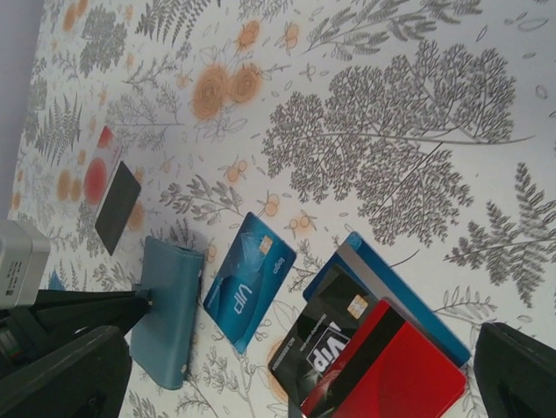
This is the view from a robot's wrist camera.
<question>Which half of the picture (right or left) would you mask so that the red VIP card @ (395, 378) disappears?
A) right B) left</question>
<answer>A</answer>
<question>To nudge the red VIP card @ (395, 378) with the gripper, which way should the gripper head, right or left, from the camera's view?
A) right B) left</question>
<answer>A</answer>
